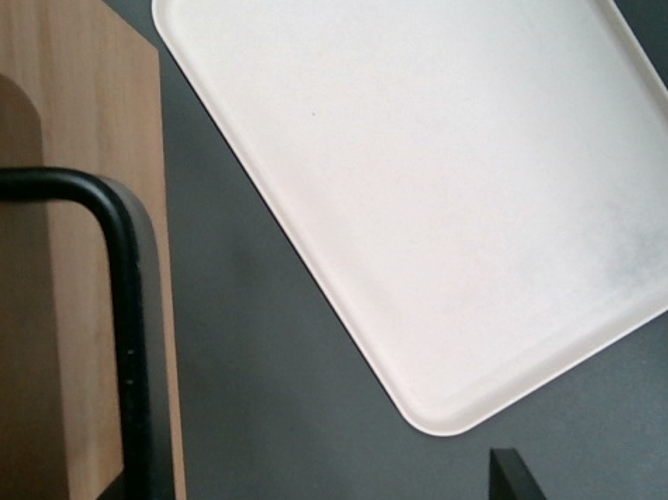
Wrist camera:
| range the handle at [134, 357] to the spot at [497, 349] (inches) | 12.1 |
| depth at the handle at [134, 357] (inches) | 4.7 |
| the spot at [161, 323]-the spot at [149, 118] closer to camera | spot at [161, 323] |
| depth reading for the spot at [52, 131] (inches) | 6.5 |
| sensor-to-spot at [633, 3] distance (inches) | 14.2 |
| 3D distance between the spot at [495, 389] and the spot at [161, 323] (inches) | 12.1 |
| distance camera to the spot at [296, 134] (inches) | 15.1 |
